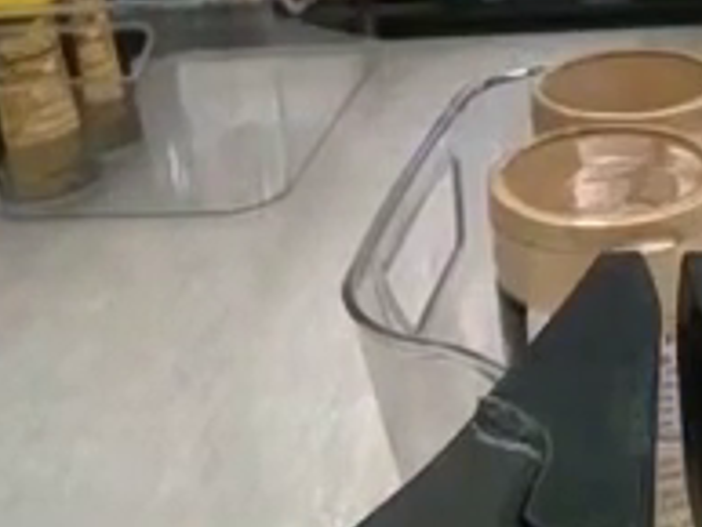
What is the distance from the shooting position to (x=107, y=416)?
42.6cm

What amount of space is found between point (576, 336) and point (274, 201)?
1.552 feet

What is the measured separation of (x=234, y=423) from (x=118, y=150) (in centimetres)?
22.2

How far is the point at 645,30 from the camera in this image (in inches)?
28.82

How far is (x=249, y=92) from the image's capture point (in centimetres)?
56.0

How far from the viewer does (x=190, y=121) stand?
573 millimetres

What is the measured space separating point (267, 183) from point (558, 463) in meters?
0.508

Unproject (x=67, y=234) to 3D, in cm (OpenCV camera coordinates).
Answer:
(-12.2, -1.5, 55.7)

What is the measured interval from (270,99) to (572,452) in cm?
50.2

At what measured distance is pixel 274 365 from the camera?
434 millimetres

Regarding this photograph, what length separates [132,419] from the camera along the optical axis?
421 mm

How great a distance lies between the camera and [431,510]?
0.212 ft

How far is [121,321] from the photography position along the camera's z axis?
47.9cm

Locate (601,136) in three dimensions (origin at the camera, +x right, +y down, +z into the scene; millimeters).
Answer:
(61, -31, 282)

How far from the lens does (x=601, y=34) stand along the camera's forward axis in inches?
29.49

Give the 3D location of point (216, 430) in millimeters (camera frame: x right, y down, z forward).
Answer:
(-41, 53, 406)

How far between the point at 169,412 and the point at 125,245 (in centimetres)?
13.6
